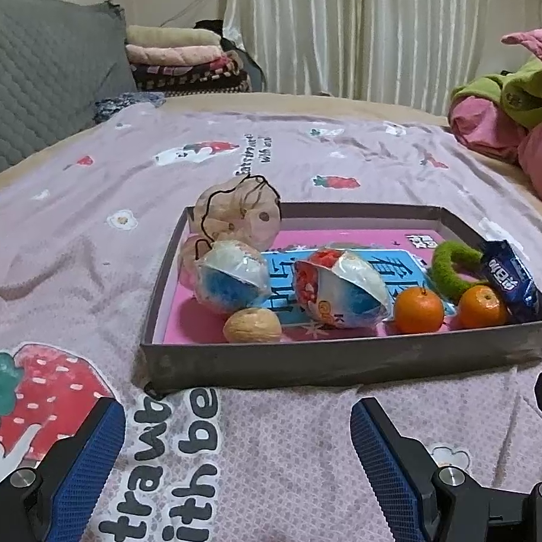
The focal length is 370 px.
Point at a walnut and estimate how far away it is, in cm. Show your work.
Pixel: (252, 326)
Opposite edges: (224, 326), (280, 325)
Apparent size = sqrt((280 - 224)**2 + (326 - 325)**2) = 56 px
Physical size ~ 3.5 cm
Depth = focal length * physical size / apparent size = 370 * 3.5 / 56 = 23.1 cm
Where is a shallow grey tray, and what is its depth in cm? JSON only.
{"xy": [341, 365], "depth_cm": 20.7}
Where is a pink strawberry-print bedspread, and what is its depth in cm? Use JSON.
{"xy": [9, 285], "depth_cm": 30.0}
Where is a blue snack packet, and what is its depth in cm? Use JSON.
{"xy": [508, 275], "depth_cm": 21.4}
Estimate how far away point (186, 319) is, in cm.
26.6
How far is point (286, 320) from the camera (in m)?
0.26
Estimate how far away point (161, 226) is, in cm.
39.8
